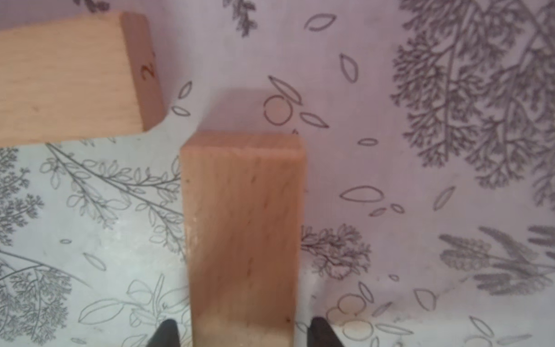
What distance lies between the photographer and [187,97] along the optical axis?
3.09 inches

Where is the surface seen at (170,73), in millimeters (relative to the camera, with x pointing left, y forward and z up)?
(28, 76, 24)

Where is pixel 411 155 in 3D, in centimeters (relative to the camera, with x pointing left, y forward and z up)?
(-3.4, 8.4, 0.5)

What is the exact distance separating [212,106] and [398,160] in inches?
1.99

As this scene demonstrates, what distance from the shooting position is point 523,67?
77mm

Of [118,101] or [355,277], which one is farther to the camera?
[355,277]

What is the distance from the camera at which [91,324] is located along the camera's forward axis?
4.28 inches

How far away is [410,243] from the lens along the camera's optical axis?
0.307ft

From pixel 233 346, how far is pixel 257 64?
73 mm

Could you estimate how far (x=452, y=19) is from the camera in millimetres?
73

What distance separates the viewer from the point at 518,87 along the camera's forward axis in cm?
7.8

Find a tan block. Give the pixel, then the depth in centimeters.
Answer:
(243,257), 7.8 centimeters

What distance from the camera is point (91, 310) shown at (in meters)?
0.106

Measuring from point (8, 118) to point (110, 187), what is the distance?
3.1 centimetres

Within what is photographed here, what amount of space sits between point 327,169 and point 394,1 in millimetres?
40

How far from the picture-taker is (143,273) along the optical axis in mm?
100

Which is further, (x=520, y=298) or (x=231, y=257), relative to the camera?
(x=520, y=298)

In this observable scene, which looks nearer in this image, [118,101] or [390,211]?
[118,101]
